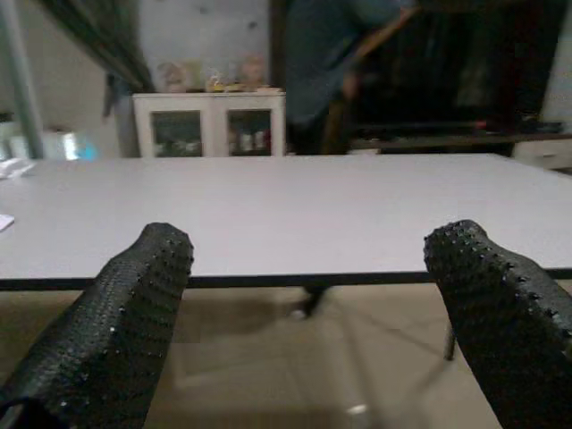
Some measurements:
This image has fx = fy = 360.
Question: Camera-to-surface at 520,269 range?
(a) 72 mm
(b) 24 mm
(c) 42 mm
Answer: a

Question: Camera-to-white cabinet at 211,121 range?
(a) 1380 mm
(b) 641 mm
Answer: a

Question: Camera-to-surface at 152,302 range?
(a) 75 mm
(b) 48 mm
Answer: a

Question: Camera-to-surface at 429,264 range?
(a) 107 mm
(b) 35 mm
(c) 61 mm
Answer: a

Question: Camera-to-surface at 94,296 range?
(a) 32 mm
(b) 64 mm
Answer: b

